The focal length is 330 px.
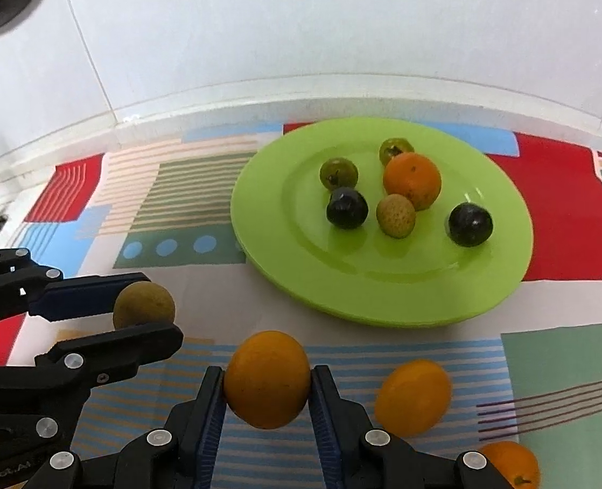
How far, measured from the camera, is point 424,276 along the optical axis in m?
0.19

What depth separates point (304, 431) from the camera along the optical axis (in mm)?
140

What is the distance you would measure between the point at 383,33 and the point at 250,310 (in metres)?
0.27

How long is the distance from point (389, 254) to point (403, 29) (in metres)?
0.21

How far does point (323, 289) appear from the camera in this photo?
178mm

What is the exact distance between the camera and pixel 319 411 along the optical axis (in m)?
0.09

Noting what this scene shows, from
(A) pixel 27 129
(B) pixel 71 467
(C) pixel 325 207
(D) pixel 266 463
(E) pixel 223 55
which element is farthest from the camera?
(A) pixel 27 129

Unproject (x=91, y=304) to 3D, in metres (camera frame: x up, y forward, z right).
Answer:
(-0.024, 0.123, -0.092)

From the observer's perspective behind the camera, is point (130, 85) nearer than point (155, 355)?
No

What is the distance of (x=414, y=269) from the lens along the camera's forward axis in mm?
195

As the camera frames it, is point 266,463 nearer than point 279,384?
No

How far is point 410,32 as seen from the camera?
0.25 meters

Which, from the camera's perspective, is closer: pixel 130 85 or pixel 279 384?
pixel 279 384

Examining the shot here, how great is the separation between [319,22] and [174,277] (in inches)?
9.84

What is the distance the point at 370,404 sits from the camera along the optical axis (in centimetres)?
14.7

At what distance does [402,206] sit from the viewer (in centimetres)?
20.3

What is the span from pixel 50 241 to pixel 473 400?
36.4 centimetres

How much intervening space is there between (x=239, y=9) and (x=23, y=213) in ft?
1.14

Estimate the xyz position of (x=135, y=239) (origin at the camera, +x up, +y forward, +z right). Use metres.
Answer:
(0.007, 0.242, -0.131)

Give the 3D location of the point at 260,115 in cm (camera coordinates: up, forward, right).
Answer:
(12.8, 30.9, -3.7)

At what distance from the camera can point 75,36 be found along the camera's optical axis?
9.22 inches

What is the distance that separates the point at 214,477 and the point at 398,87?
1.114 ft

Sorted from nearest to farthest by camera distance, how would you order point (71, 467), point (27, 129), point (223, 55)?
point (71, 467) → point (223, 55) → point (27, 129)
